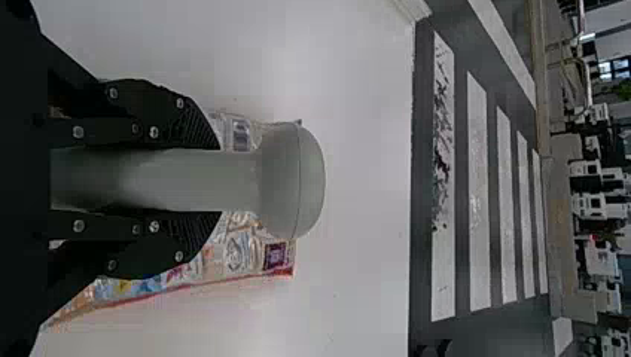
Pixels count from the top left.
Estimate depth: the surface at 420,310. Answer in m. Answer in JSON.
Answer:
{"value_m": 2.10}
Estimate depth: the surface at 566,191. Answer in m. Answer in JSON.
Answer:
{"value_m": 6.52}
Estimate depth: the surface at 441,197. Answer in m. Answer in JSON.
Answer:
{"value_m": 2.48}
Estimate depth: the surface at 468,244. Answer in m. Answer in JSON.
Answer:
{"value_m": 2.78}
